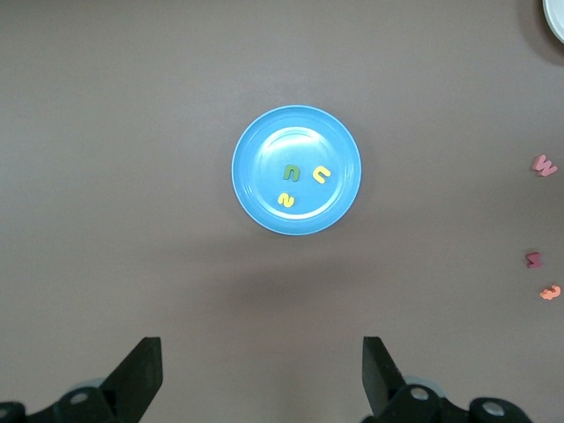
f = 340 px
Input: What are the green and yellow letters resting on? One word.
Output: Plate
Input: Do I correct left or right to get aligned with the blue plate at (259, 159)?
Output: Left.
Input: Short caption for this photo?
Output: Toy letters and a plate before a gripper
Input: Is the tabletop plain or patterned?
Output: Plain, greyish
